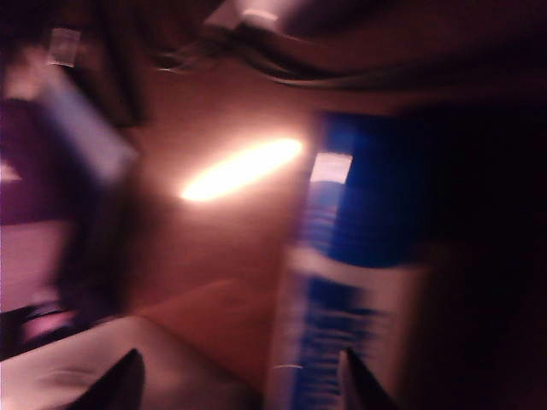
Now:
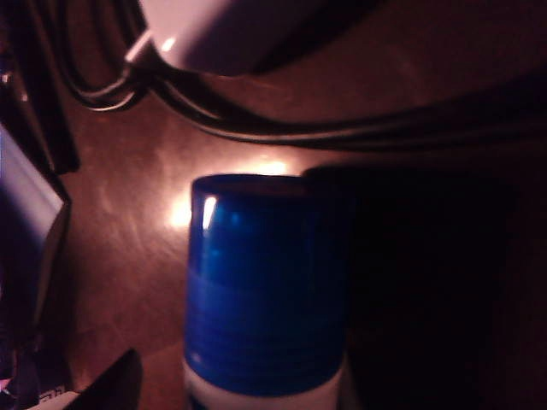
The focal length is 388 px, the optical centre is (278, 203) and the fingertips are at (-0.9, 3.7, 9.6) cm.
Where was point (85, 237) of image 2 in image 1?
[152, 185]
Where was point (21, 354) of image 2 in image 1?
[82, 287]
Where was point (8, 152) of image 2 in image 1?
[78, 109]
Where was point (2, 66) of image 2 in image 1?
[80, 34]
